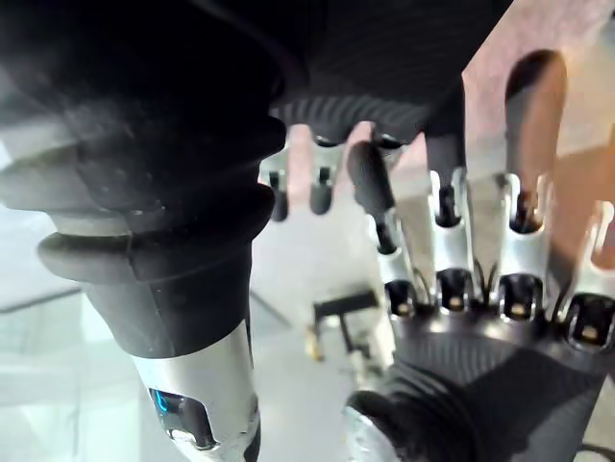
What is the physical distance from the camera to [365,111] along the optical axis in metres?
0.086

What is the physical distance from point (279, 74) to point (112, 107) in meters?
0.031

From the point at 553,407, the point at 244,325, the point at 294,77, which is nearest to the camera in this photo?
the point at 294,77

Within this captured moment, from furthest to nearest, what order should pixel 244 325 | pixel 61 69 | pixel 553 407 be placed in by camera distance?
1. pixel 553 407
2. pixel 244 325
3. pixel 61 69

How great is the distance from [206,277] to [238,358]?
0.131ft

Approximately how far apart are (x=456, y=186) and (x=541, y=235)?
0.121ft

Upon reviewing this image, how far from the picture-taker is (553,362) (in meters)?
0.123

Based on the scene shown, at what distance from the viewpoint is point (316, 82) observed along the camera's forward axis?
0.071 metres

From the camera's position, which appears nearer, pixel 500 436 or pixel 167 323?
pixel 167 323

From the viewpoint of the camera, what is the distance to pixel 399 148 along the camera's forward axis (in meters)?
0.110

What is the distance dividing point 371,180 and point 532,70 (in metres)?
0.062

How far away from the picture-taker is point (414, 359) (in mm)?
149

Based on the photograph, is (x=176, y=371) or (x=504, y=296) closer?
(x=176, y=371)

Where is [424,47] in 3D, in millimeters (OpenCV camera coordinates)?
(27, -43, 63)

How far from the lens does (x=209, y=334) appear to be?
0.259 feet

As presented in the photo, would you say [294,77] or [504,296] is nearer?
[294,77]

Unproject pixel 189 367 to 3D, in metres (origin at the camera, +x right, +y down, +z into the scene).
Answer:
(-0.031, 0.034, 0.081)

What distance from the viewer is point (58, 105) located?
4.3 cm

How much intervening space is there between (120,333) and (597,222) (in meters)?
0.170

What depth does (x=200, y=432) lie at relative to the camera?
0.094 meters

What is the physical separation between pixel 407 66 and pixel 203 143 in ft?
0.176

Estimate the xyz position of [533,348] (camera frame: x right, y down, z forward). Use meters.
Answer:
(0.101, 0.046, 0.125)

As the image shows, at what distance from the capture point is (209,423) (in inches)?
3.57
